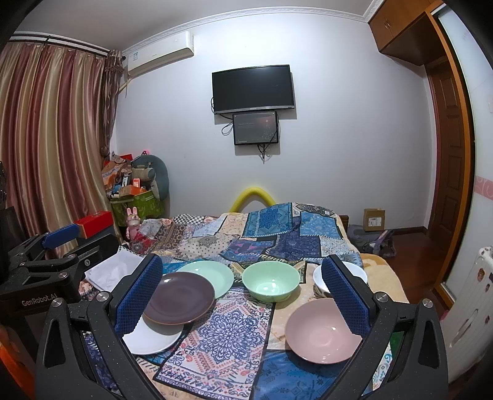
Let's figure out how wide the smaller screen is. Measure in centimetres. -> It's about 38.4 cm across.
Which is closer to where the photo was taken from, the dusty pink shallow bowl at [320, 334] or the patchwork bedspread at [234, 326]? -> Going with the dusty pink shallow bowl.
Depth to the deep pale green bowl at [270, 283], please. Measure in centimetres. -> The deep pale green bowl at [270, 283] sits about 48.8 cm away.
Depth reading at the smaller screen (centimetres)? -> Approximately 157.7 cm.
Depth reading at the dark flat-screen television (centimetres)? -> About 147.5 cm from the camera.
